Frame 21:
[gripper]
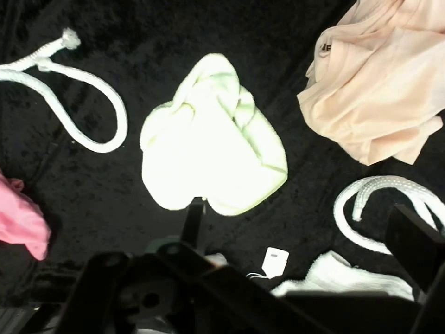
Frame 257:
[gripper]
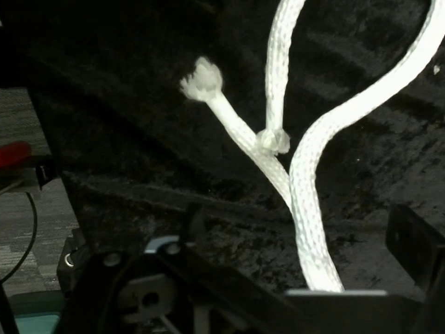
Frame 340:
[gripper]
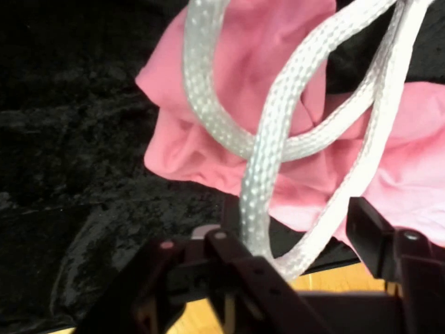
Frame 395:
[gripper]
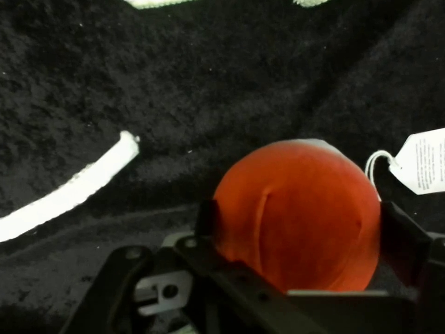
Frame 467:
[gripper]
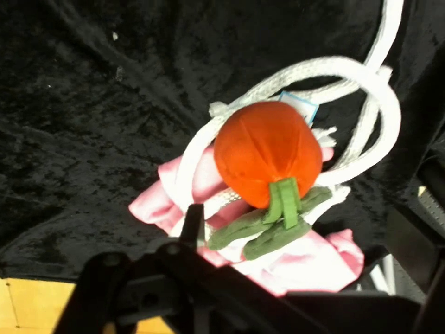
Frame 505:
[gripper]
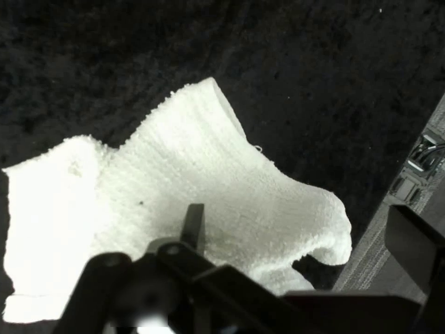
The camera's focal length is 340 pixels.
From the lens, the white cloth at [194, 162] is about 195 mm away.
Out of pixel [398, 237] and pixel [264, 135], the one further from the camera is pixel [264, 135].
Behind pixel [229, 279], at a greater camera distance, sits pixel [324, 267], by 156 mm.
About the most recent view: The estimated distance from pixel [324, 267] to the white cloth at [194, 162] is 130 mm.
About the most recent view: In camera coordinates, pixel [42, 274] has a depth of 213 mm.
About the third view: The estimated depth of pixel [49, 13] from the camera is 208 mm.
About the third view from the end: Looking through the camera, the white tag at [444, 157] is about 180 mm away.
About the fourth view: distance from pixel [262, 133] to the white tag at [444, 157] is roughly 99 mm
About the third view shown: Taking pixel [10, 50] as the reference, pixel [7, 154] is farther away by 36 mm.
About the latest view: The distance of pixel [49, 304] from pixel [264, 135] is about 174 mm.
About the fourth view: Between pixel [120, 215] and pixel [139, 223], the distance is 12 mm.
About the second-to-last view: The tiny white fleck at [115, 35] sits 261 mm from the camera.
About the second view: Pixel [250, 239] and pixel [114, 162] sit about 116 mm from each other.
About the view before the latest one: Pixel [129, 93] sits 290 mm from the camera.
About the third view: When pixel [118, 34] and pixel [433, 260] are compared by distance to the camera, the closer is pixel [433, 260].
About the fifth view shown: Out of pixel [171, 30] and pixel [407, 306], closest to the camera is pixel [407, 306].
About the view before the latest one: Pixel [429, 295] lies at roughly 85 mm from the camera.
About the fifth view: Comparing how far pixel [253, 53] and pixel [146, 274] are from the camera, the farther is pixel [253, 53].
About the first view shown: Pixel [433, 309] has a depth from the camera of 78 mm.
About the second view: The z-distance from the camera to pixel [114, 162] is 245 mm.
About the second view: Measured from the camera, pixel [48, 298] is 1314 mm away.
